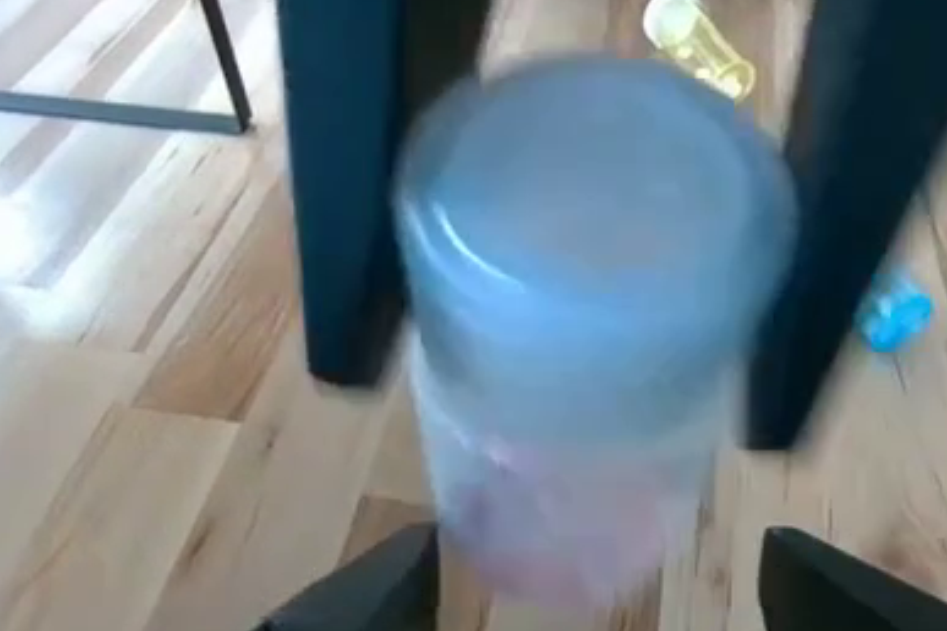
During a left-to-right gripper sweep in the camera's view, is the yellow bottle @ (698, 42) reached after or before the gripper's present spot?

after

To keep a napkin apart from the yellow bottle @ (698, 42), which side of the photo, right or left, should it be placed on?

left

